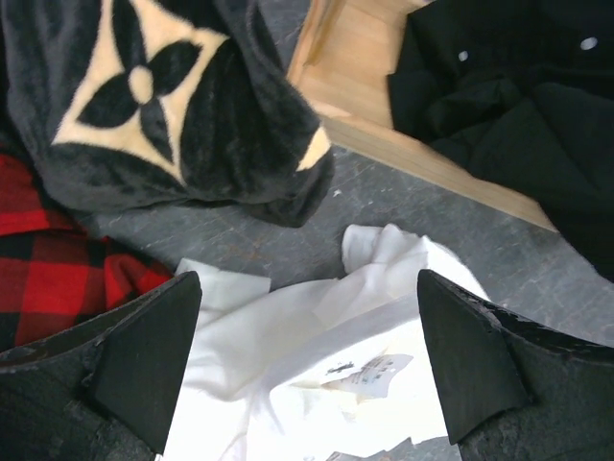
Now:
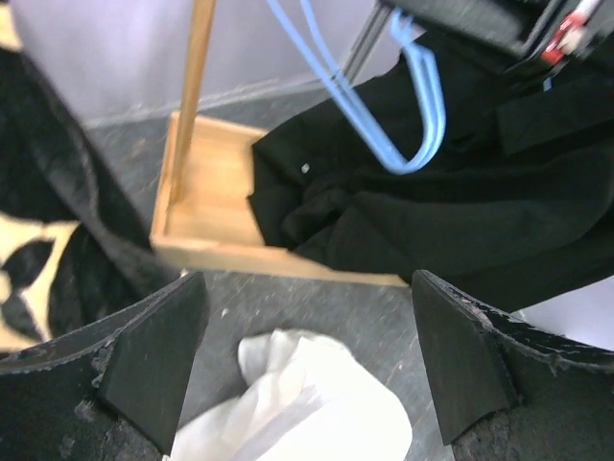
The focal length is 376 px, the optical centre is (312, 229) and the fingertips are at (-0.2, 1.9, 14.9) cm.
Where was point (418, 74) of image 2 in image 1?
out of view
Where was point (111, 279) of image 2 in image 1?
[248, 110]
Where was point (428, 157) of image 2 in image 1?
out of view
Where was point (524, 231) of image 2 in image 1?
out of view
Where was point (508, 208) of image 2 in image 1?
out of view
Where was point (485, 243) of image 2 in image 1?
out of view
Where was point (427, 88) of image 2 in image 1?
out of view
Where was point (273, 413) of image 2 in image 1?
[380, 302]
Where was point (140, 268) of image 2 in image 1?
[282, 103]
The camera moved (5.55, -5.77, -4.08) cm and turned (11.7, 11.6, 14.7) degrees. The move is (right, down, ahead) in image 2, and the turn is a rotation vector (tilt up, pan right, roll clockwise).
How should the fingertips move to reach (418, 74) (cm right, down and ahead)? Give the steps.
In image 1: out of view, so can't triangulate
Estimated depth ≈ 18.6 cm
Right of the camera = (x - centre x) · depth / focal length = (418 - 312) · 18.6 / 376 = 5.2 cm
Down from the camera = (y - centre y) · depth / focal length = (74 - 229) · 18.6 / 376 = -7.7 cm
From the fingertips = (right, down, depth) - fingertips = (5.2, -7.7, 18.6) - (-0.2, 1.9, 14.9) = (5.4, -9.6, 3.7) cm
Between the fingers? no
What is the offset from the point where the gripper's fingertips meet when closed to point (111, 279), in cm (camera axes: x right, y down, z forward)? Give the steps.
In image 1: (248, 110)
Lens distortion: small
Without the rotation = (248, 110) rotated by (-11.7, -11.6, -14.7) degrees = (151, 215)
Shift in y = 215 - 279 = -64 px
Pixels from centre = 215 - 229 = -14 px
Depth = (focal length · move down - pixels from centre · move ahead) / shift = (376 · (-5.77) - (-14) · (-4.08)) / (-64) = (-2169.52 - 57.12) / (-64) = -2226.64 / (-64) = 34.8 cm
Right of the camera ≈ -18.8 cm
Down from the camera ≈ 4.6 cm
From the fingertips = (right, down, depth) - fingertips = (-18.8, 4.6, 34.8) - (-0.2, 1.9, 14.9) = (-18.6, 2.7, 19.9) cm
Between the fingers? no
